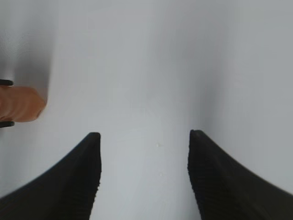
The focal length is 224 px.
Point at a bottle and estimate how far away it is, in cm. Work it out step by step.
Position in the image: (20, 104)
Edges: (23, 87), (23, 122)
Apparent span = 122 - 87 = 35 px
Real span ~ 5.9 cm
Distance from the camera = focal length * real span / apparent span = 224 * 5.9 / 35 = 37.8 cm
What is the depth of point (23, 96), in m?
0.358
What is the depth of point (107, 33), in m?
0.396
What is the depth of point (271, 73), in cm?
38.0
